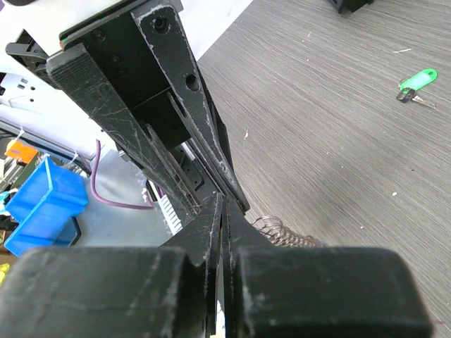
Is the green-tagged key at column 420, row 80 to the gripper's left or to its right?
Right.
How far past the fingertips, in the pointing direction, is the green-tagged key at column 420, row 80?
About 27 cm.
